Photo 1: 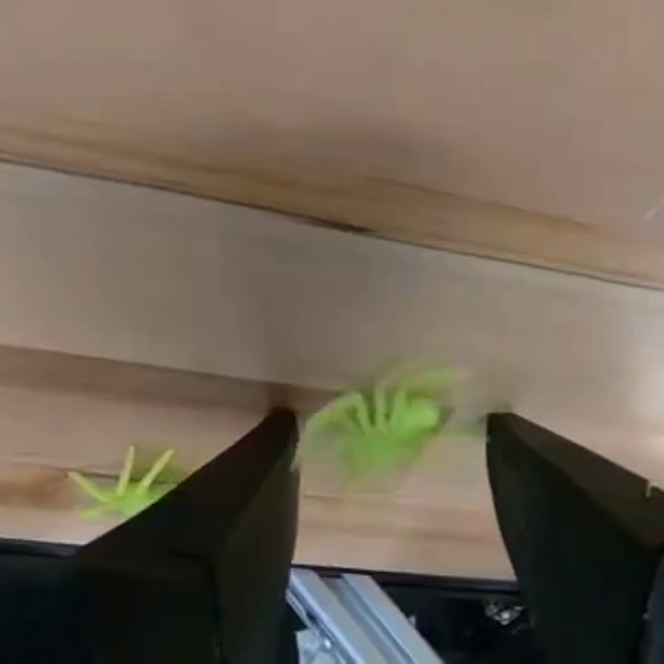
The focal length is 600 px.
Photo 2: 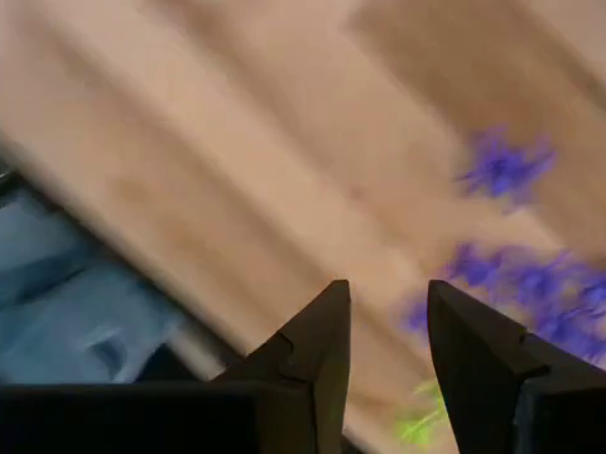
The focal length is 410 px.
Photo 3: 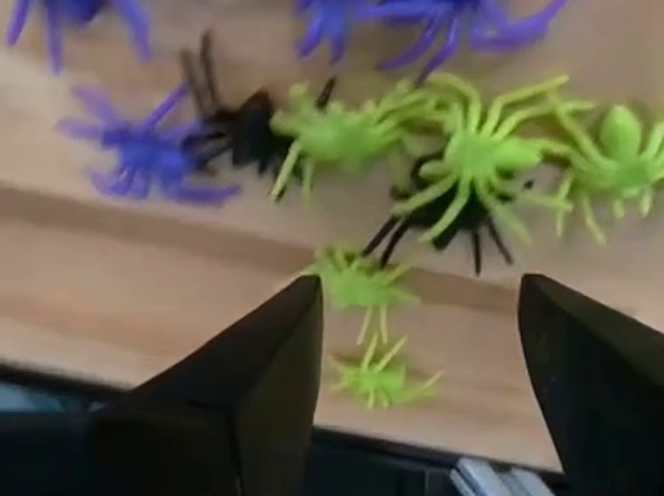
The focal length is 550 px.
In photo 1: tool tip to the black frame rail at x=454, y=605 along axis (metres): 0.053
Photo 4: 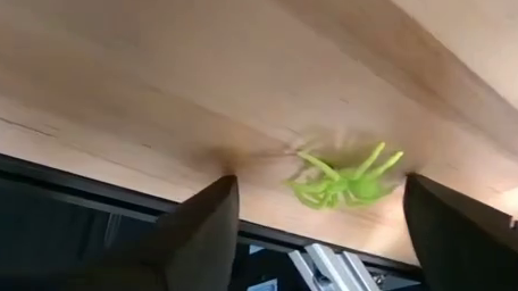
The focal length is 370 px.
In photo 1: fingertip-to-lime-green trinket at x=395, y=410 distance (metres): 0.008
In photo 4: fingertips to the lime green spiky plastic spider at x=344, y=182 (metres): 0.006
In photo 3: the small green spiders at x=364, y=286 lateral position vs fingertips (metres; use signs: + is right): -0.014
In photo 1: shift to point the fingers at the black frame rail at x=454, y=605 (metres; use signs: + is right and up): [+0.024, -0.094]
